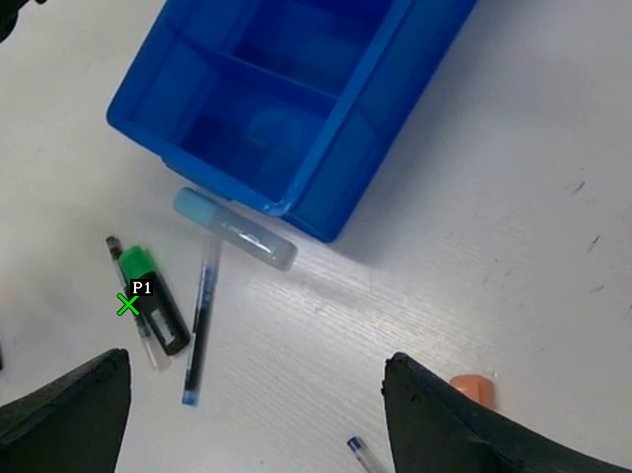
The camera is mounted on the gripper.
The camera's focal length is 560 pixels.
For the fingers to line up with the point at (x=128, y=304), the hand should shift 5.1 inches to the left.
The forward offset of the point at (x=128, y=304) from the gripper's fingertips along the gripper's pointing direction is 9.2 inches.
